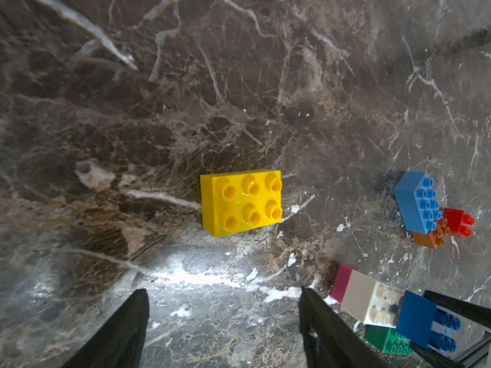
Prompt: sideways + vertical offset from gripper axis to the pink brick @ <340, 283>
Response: In gripper coordinates, pointing the fingers straight at the pink brick @ <340, 283> calls for a shift of 10.7 centimeters right and 7.2 centimeters down.

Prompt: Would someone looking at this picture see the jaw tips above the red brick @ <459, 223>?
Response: Nope.

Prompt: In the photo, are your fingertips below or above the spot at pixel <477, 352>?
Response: In the photo, the fingertips are above the spot at pixel <477, 352>.

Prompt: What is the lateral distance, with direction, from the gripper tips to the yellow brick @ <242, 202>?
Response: Taken left-right from the claw, the yellow brick @ <242, 202> is located 1.1 centimeters right.

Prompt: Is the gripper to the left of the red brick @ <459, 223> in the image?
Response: Yep.

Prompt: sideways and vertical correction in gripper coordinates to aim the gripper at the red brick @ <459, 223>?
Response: To center the red brick @ <459, 223> on the tool axis, the gripper moves 32.8 centimeters right and 8.6 centimeters down.

